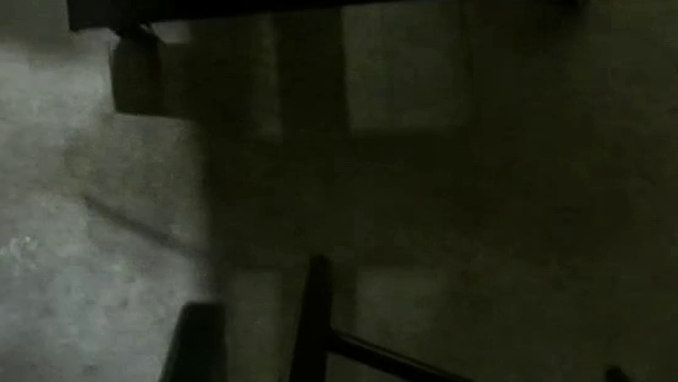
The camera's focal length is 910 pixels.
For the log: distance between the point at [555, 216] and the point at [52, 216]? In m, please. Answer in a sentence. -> I get 0.680 m.
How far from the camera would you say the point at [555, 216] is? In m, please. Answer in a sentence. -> I'd say 1.186 m.
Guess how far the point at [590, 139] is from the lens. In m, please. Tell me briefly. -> About 1.179 m from the camera.
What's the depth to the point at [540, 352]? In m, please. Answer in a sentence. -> It's about 1.194 m away.
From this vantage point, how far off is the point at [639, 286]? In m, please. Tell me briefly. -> Looks like 1.181 m.
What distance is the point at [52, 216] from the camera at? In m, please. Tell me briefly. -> Roughly 1.244 m.
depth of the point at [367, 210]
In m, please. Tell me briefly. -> About 1.205 m.
